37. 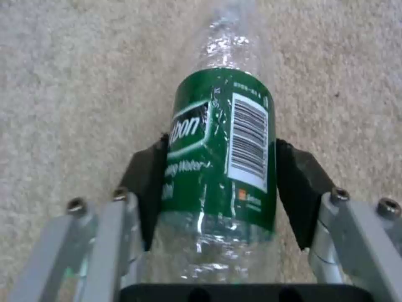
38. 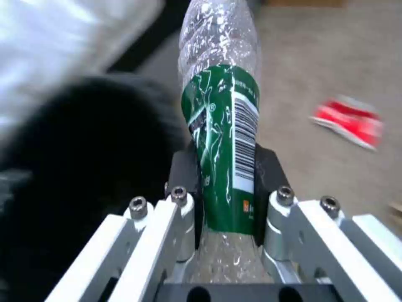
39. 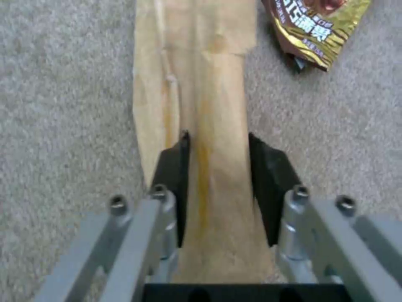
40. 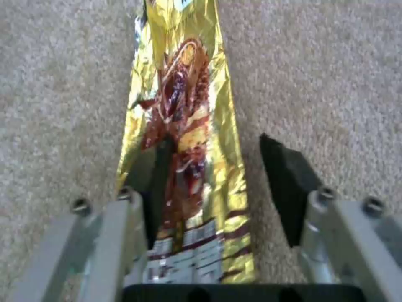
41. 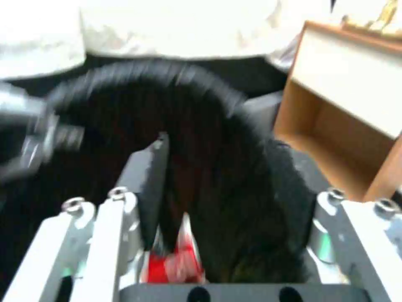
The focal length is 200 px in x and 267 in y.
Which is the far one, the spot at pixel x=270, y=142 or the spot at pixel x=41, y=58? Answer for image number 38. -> the spot at pixel x=270, y=142
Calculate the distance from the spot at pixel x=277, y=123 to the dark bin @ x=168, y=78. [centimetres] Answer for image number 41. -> about 75.8 cm
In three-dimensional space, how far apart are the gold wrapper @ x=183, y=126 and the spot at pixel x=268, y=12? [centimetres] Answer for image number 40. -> about 9.3 cm
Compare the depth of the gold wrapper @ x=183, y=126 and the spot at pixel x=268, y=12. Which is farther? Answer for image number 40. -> the spot at pixel x=268, y=12
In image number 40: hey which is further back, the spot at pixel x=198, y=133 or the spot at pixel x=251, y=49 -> the spot at pixel x=251, y=49
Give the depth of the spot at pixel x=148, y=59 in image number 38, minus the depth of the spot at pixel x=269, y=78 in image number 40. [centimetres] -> 62.4 cm
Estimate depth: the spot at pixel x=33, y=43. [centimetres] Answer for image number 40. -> about 12.6 cm
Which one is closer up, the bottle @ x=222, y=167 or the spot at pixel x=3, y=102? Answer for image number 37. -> the bottle @ x=222, y=167
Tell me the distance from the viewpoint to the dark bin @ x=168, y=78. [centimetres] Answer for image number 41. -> about 22.0 cm
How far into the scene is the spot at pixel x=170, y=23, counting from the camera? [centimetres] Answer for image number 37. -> about 17.1 cm
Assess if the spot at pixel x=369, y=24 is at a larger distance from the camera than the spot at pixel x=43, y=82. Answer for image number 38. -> yes
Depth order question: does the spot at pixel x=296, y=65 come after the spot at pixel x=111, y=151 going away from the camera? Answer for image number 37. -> yes
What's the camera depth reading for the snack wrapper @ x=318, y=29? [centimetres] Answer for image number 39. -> about 18.7 cm
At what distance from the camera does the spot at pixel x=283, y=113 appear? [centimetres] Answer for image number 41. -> about 86.9 cm
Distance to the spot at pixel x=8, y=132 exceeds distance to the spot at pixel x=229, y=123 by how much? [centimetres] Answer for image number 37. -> about 4.5 cm
